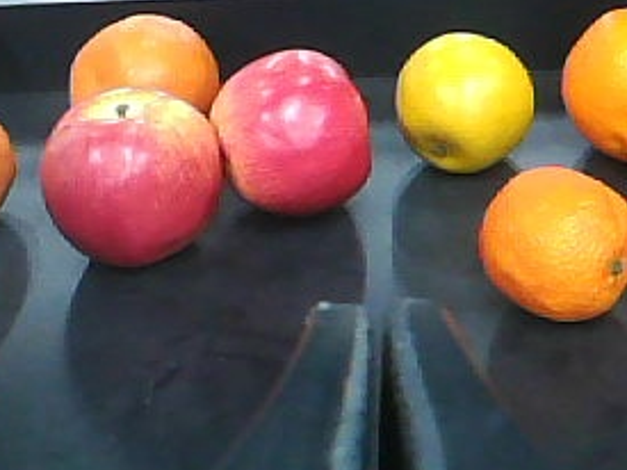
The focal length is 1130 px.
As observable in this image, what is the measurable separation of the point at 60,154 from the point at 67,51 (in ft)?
0.750

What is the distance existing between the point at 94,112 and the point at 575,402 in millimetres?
288

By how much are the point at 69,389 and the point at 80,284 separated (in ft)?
0.279

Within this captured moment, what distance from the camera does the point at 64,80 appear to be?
820mm

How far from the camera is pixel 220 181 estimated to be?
24.39 inches

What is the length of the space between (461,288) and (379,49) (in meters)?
0.269

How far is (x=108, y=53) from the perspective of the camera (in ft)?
2.275

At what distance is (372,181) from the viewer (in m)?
0.682

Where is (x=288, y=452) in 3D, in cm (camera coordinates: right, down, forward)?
(-0.2, 1.6, 8.9)

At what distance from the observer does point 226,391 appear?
21.08 inches

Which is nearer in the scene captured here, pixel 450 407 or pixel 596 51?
pixel 450 407

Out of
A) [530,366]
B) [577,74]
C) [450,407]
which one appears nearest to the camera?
[450,407]

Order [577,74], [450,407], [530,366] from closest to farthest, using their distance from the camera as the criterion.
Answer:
1. [450,407]
2. [530,366]
3. [577,74]

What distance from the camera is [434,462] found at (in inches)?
3.42

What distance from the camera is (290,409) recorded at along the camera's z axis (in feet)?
0.313

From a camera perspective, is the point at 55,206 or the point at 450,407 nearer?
the point at 450,407

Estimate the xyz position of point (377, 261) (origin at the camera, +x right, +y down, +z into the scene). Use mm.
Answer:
(36, 14, 613)

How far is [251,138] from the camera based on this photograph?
1.990 ft

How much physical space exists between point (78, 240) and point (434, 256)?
18.8 cm

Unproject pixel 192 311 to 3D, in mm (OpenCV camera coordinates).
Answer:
(-60, 39, 589)

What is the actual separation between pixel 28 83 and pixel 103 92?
0.496ft

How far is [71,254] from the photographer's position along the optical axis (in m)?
0.640
